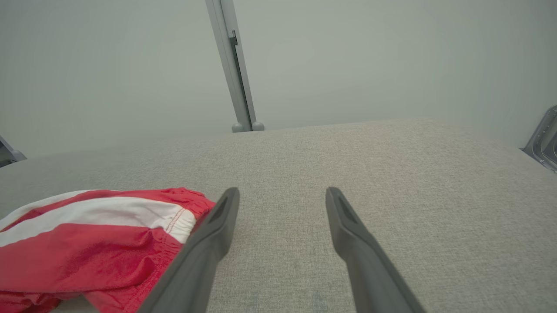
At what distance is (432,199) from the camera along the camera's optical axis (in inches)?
8.76

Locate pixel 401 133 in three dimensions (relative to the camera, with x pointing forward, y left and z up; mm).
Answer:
(346, -201, 68)

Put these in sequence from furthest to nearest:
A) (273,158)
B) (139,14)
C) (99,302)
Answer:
(139,14) > (273,158) > (99,302)

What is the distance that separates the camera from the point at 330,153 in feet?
1.017

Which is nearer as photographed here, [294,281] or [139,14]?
[294,281]

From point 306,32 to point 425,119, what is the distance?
372mm

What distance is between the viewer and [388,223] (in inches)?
8.07

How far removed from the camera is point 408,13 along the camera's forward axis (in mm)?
512

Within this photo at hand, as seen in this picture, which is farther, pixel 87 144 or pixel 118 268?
pixel 87 144

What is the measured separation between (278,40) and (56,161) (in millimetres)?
576

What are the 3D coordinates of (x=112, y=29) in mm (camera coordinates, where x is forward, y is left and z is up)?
(568, 455, 401)

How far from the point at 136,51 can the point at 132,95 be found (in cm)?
14.7

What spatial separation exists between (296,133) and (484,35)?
23.52 inches

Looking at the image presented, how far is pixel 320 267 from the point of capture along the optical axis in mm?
179

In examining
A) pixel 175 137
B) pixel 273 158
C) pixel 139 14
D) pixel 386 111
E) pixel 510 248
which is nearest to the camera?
pixel 510 248

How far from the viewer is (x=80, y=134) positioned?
2.591 feet

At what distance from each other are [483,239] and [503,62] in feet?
2.263

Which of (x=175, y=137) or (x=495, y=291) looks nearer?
(x=495, y=291)

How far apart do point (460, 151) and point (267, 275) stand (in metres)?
0.303

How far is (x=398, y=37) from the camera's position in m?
0.546

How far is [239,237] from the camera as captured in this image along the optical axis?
210mm

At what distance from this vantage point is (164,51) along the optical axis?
0.601 m

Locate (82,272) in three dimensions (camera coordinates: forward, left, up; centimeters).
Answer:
(14.3, 13.4, -6.7)
